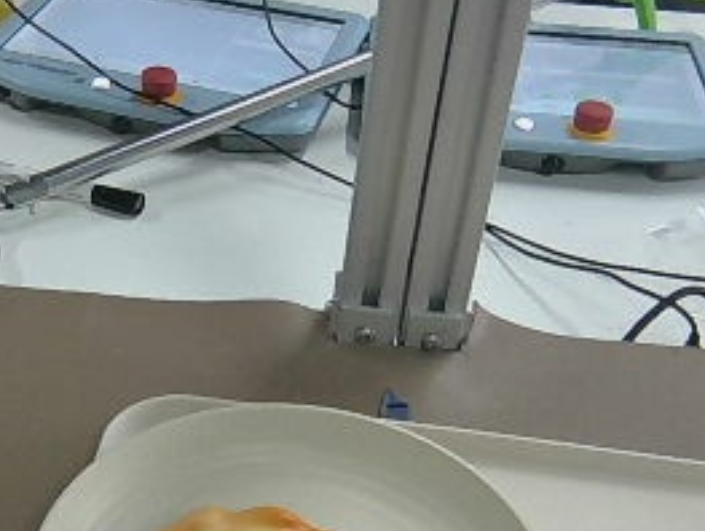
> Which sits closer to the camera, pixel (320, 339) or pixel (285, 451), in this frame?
Pixel (285, 451).
